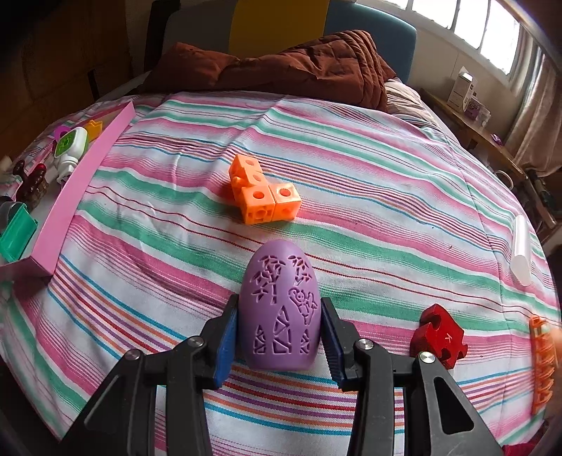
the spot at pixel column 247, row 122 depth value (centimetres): 23.4
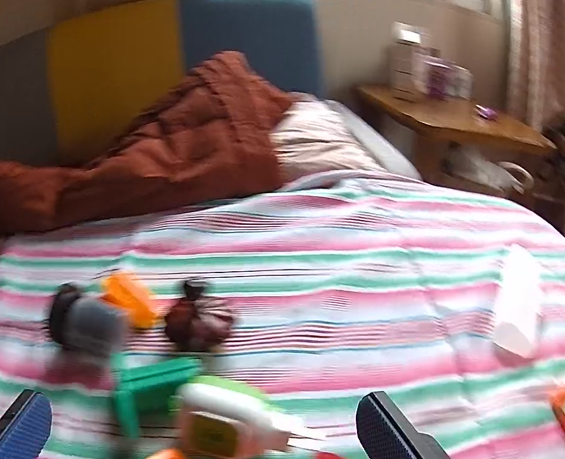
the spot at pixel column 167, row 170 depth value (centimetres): 47.8
